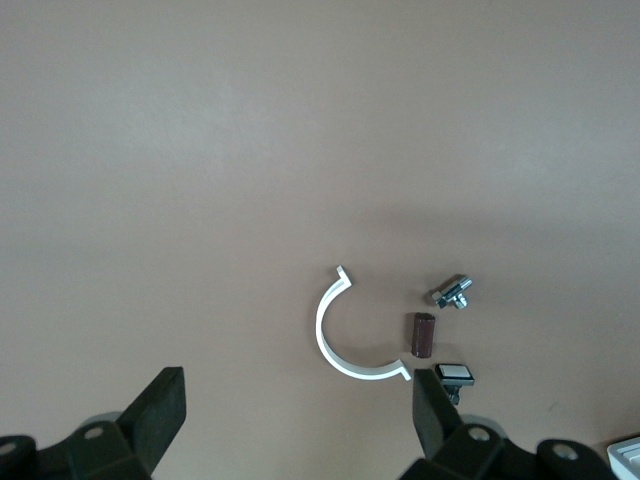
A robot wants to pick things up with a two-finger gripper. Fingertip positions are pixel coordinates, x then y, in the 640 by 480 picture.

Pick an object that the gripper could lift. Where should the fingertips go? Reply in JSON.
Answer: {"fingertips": [[444, 279], [463, 310]]}

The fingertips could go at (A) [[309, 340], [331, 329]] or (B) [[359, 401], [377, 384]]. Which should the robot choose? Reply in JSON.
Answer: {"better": "A", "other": "misses"}

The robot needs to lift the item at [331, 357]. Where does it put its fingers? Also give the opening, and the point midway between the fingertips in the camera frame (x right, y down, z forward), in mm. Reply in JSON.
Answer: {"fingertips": [[318, 353], [336, 343]], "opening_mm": 31, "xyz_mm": [6, 158, 585]}

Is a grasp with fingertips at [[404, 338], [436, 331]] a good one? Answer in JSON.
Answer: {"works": true}

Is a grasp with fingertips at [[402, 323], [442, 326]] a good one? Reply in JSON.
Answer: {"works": true}

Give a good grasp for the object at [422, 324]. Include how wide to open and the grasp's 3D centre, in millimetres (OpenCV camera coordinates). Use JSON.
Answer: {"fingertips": [[405, 332], [436, 334]], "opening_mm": 47, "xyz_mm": [147, 134, 580]}

